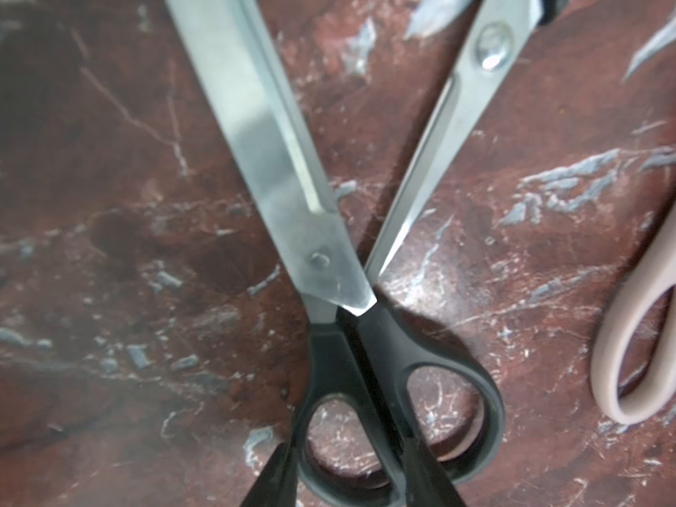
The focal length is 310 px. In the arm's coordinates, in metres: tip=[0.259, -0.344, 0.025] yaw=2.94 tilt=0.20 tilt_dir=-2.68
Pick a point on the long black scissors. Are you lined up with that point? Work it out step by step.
Long black scissors: pixel (366, 352)
Where the gripper would land: (345, 426)
Error right in the picture ≈ 0.006 m
Error up in the picture ≈ 0.033 m
Picture right, in the arm's axes = (cos(yaw), sin(yaw)) = (cos(2.94), sin(2.94)) = (-0.980, 0.200)
Picture up, in the arm's axes = (-sin(yaw), cos(yaw)) = (-0.200, -0.980)
Move = error right · picture right + error up · picture up = 0.006 · (-0.980, 0.200) + 0.033 · (-0.200, -0.980) = (-0.012, -0.031) m
Target = tip + move = (0.259, -0.344) + (-0.012, -0.031) = (0.247, -0.375) m
Length of the move = √((-0.012)² + (-0.031)²) = 0.033 m
Lined up (within 0.02 m)? 0.033 ≥ 0.02, so no
